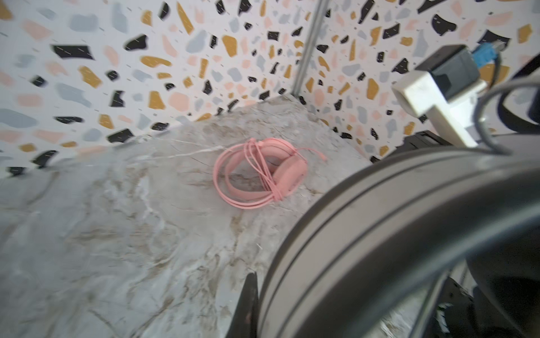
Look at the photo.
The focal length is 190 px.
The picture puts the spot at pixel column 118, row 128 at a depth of 49.0 cm.
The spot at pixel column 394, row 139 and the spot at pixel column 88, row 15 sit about 82.1 cm from each other.
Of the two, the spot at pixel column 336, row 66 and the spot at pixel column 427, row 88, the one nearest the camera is the spot at pixel column 427, row 88.
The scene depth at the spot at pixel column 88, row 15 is 33.5 cm.
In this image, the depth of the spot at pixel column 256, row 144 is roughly 49.0 cm.
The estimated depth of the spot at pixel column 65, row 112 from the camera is 40.1 cm.
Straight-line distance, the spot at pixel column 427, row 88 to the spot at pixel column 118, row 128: 61.7 cm.
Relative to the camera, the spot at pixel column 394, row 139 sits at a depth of 64.0 cm.
